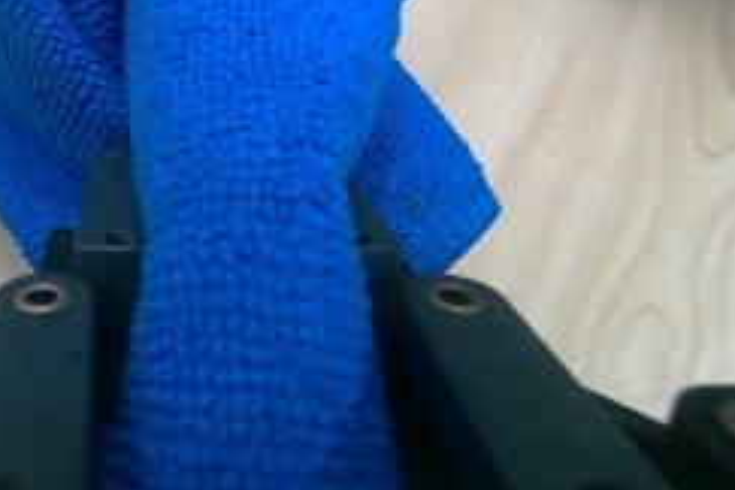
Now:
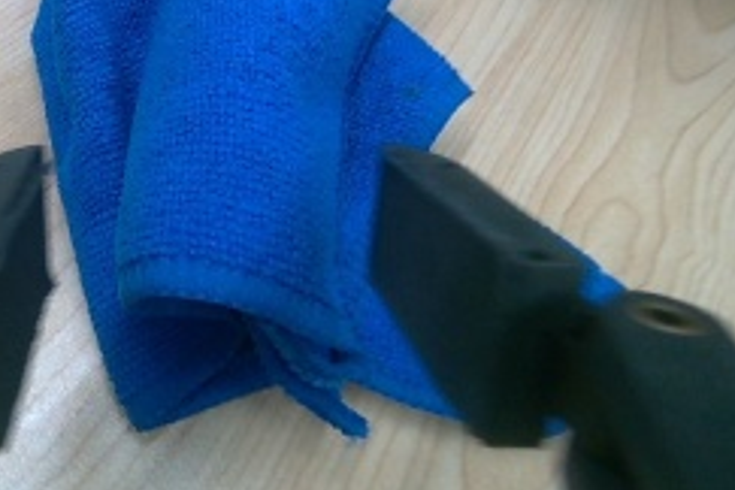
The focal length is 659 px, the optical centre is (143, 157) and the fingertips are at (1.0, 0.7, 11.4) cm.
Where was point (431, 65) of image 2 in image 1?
[446, 165]
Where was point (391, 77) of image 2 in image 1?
[387, 178]
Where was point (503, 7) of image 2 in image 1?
[523, 69]
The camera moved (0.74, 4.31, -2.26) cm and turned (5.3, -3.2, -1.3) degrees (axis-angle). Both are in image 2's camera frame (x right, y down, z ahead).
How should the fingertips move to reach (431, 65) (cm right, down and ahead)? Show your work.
Match in image 1: (446, 165)
Lens distortion: small
With the camera's turn undone = (446, 165) rotated by (-5.3, 3.2, 1.3) degrees = (493, 235)
Shift in y = 235 - 65 = 170 px
Pixels from centre = 235 - 157 = 78 px
Depth = (focal length · move down - pixels from centre · move ahead) / shift = (659 · 4.31 - 78 · (-2.26)) / 170 = (2840.29 - (-176.28)) / 170 = 3016.57 / 170 = 17.7 cm
Right of the camera = (x - centre x) · depth / focal length = (431 - 143) · 17.7 / 659 = 7.7 cm
Down from the camera = (y - centre y) · depth / focal length = (65 - 157) · 17.7 / 659 = -2.5 cm
Offset = (right, down, depth) - fingertips = (7.7, -2.5, 17.7) - (1.0, 0.7, 11.4) = (6.7, -3.2, 6.3) cm
Would closing now pinch that exact spot? no
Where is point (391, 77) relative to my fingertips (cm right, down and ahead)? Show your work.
Match in image 1: (387, 178)
Lens distortion: small
With the camera's turn undone = (387, 178) rotated by (-5.3, 3.2, 1.3) degrees = (431, 247)
Shift in y = 247 - 77 = 170 px
Pixels from centre = 247 - 157 = 90 px
Depth = (focal length · move down - pixels from centre · move ahead) / shift = (659 · 4.31 - 90 · (-2.26)) / 170 = (2840.29 - (-203.4)) / 170 = 3043.69 / 170 = 17.9 cm
Right of the camera = (x - centre x) · depth / focal length = (391 - 143) · 17.9 / 659 = 6.7 cm
Down from the camera = (y - centre y) · depth / focal length = (77 - 157) · 17.9 / 659 = -2.2 cm
Offset = (right, down, depth) - fingertips = (6.7, -2.2, 17.9) - (1.0, 0.7, 11.4) = (5.7, -2.9, 6.5) cm
Would closing now pinch that exact spot? no
